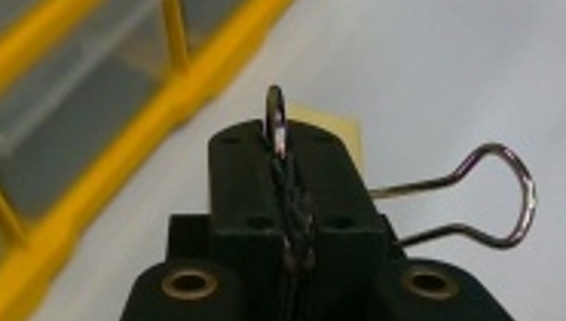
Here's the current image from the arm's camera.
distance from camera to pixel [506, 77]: 37.4 centimetres
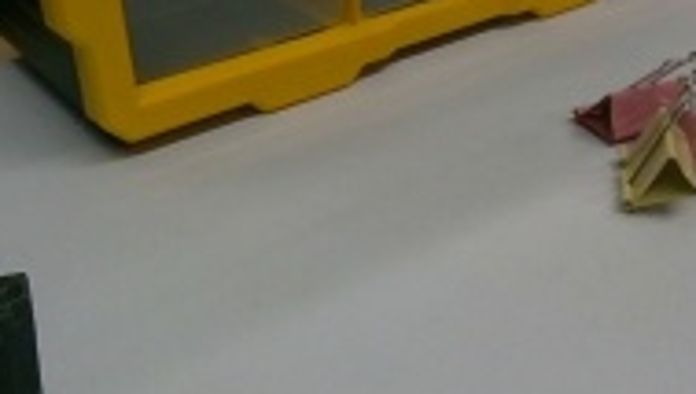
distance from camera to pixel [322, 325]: 25.9 centimetres
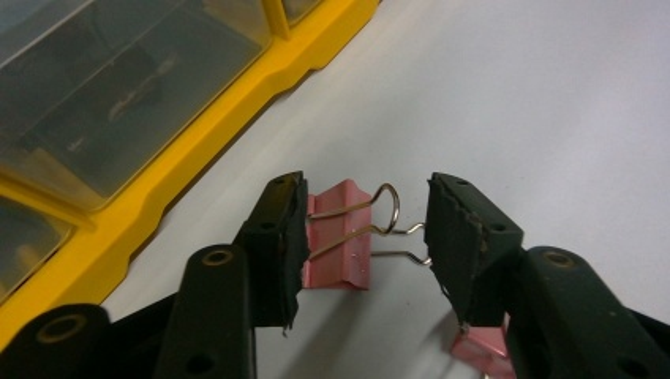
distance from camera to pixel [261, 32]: 15.8 centimetres
